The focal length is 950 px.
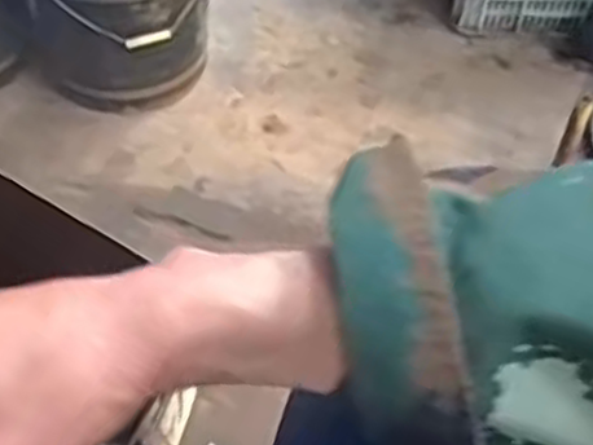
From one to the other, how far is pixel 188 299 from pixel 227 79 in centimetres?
173.7

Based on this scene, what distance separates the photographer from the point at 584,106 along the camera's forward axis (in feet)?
5.342

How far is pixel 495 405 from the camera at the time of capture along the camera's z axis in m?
0.294

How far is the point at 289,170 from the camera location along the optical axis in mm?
1805

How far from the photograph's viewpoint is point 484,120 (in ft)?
6.211

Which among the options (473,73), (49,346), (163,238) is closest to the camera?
(49,346)

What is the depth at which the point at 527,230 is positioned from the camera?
11.82 inches

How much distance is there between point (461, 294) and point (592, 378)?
50mm

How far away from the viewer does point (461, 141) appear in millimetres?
1841

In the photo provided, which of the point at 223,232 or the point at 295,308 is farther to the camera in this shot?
the point at 223,232

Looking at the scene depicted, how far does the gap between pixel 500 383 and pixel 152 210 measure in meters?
1.443

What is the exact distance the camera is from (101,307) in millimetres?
293

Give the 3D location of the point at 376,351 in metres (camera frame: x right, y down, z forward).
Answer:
(0.023, 0.039, 0.290)

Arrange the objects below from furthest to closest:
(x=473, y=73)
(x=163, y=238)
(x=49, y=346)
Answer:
1. (x=473, y=73)
2. (x=163, y=238)
3. (x=49, y=346)

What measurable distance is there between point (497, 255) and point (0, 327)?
0.497 ft

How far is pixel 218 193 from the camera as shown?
5.702ft

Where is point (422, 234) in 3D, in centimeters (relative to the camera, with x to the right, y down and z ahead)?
(3.7, 0.4, 29.9)

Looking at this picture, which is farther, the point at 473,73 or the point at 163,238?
the point at 473,73

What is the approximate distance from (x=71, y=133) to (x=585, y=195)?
1637 mm

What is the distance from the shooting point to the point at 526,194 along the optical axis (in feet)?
1.004

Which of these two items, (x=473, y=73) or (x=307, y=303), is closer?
(x=307, y=303)

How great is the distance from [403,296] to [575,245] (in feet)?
0.175

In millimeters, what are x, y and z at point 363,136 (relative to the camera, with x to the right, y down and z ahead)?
(121, -161, 1871)
